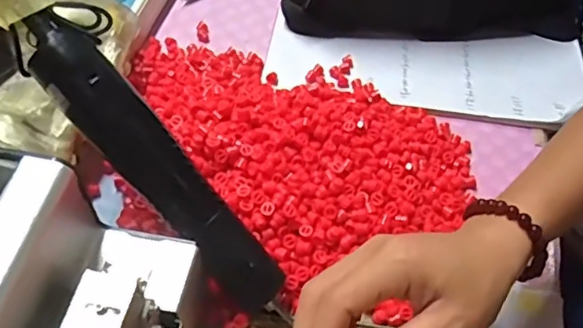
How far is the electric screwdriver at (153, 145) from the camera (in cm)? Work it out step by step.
Opposite edges: (28, 17), (273, 300)
Real size across the view ≈ 22.7 cm
Size in pixels = √((273 - 28)² + (300 - 17)²) = 374 px
Focal length ≈ 590 px
Distance = focal length · real size / size in pixels = 590 · 22.7 / 374 = 35.8 cm
